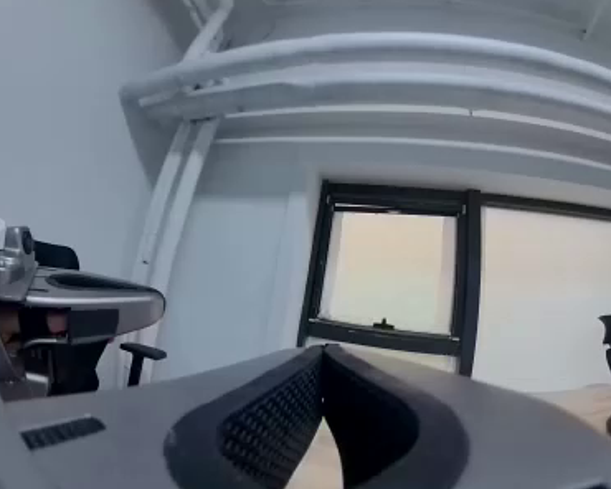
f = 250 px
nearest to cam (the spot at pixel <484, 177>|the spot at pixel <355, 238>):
the spot at pixel <484, 177>
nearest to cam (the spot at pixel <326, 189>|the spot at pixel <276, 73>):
the spot at pixel <276, 73>
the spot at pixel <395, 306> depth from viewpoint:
1.34 m
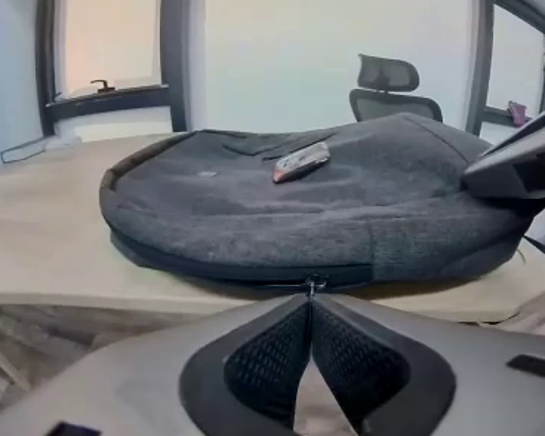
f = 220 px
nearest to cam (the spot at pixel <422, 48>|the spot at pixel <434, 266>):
the spot at pixel <434, 266>
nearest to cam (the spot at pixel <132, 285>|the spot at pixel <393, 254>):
the spot at pixel <393, 254>
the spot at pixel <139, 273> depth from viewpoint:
0.18 m
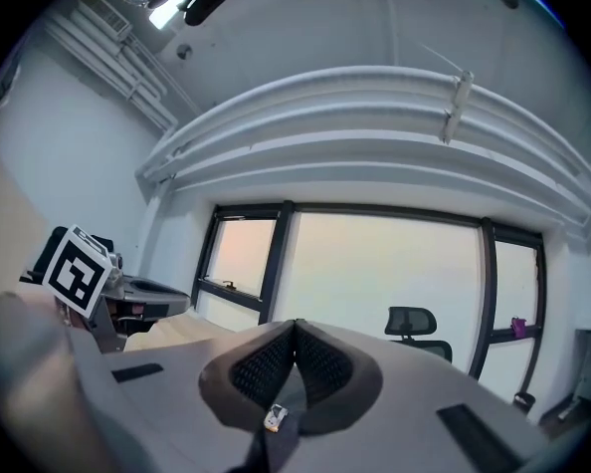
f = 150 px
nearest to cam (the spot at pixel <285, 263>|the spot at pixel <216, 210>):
the spot at pixel <285, 263>
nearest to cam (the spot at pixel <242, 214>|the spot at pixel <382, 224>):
the spot at pixel <382, 224>
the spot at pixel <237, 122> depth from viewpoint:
0.84 m
